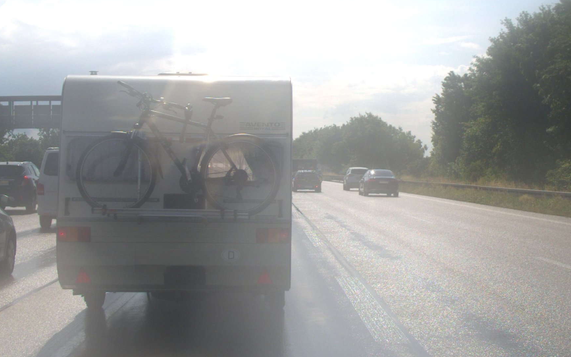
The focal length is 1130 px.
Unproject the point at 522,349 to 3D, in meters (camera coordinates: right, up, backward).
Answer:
(1.99, -1.43, -9.48)

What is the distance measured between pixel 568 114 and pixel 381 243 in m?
32.9

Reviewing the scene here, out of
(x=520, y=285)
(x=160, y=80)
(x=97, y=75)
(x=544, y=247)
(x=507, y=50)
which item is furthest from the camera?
(x=507, y=50)

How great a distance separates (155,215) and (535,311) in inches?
180

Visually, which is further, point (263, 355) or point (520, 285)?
point (520, 285)

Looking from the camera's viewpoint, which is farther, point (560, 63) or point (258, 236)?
point (560, 63)

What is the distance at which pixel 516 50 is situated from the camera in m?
60.1

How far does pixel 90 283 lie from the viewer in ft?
33.0

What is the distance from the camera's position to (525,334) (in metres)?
10.5

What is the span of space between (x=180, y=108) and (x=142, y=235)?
46.2 inches

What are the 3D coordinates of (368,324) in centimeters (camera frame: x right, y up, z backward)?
(81, -141, -1103)

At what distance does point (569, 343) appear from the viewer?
9.98 metres

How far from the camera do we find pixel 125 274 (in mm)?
10030

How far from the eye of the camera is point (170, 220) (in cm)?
956

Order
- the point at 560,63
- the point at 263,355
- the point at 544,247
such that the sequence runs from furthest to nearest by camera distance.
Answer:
the point at 560,63 → the point at 544,247 → the point at 263,355

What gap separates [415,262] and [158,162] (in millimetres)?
9091

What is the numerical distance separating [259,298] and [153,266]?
0.99 m

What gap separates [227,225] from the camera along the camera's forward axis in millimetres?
9947

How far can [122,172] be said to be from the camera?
963 cm

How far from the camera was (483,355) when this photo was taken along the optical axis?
9095 mm

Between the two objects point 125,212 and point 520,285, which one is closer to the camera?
point 125,212

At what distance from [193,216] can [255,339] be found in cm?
128

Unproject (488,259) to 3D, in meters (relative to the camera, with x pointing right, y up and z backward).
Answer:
(3.42, -1.36, -18.98)
